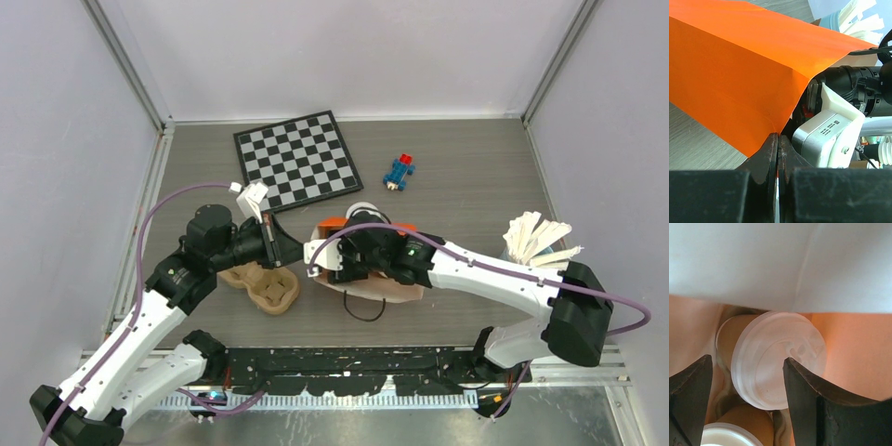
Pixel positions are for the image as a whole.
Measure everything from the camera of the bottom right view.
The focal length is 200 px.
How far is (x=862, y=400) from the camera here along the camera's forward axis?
0.074 metres

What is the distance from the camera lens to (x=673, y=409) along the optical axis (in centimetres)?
7.0

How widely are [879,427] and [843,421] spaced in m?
0.011

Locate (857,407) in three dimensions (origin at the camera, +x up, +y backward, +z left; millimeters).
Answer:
(-17, -51, -18)

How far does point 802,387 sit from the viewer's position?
98 millimetres

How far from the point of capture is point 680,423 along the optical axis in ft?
0.255

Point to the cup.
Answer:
(779,355)

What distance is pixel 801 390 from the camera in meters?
0.101

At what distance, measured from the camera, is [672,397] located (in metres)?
0.070

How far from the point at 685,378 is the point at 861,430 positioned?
0.077 meters

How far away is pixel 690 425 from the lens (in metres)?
0.091

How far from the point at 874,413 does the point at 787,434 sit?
19.9 cm

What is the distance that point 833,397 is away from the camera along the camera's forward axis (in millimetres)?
79

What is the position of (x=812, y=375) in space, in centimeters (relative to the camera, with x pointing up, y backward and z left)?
(-2.1, -10.9, -1.6)
